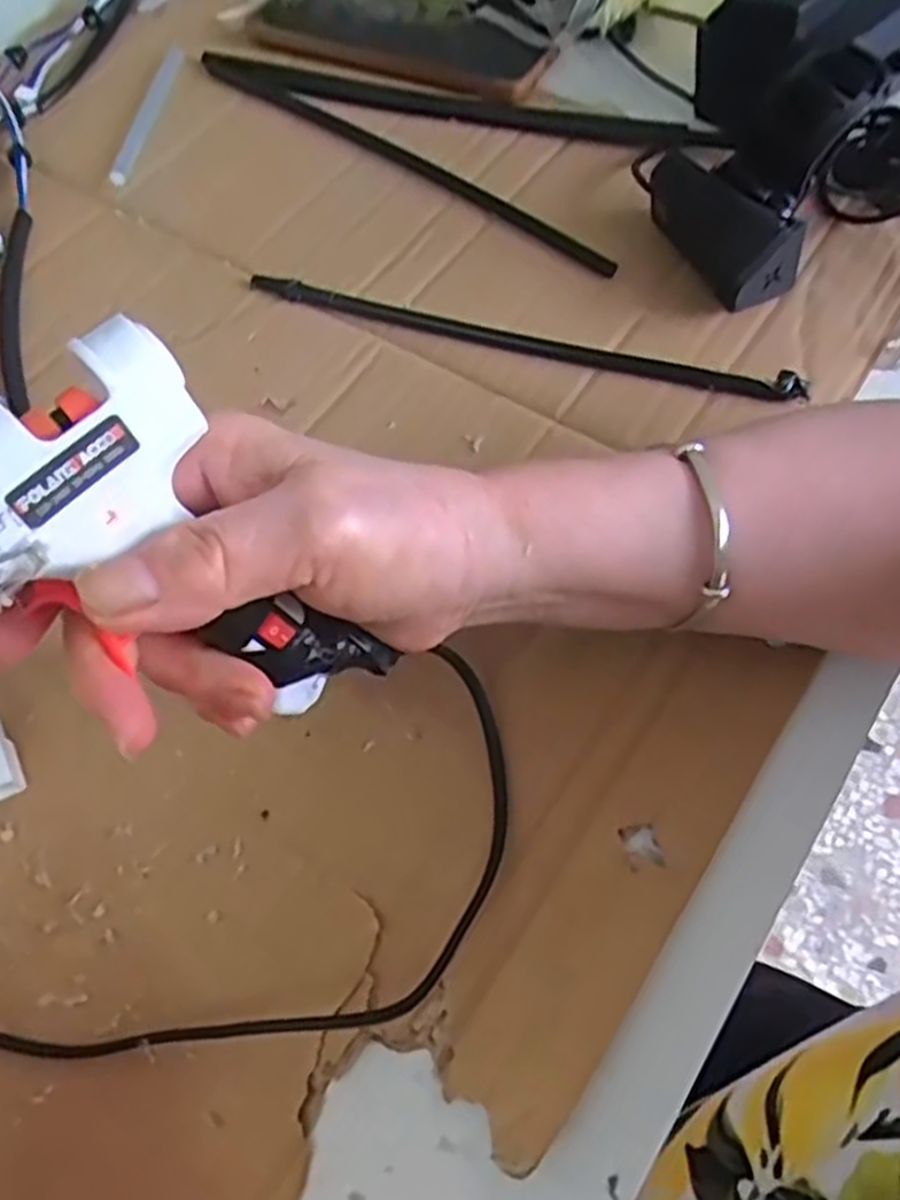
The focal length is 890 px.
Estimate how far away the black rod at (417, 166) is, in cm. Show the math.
Endpoints: (200, 57), (618, 271)
True span ≈ 23.5 cm
Span in the image = sqrt((618 - 200)^2 + (271 - 57)^2) = 470 px
Depth = focal length * true span / span in the image = 890 * 23.5 / 470 = 44.5 cm
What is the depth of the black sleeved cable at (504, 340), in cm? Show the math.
Endpoints: (249, 284), (807, 389)
True span ≈ 24.2 cm
Span in the image = sqrt((807 - 249)^2 + (389 - 284)^2) = 568 px
Depth = focal length * true span / span in the image = 890 * 24.2 / 568 = 37.9 cm
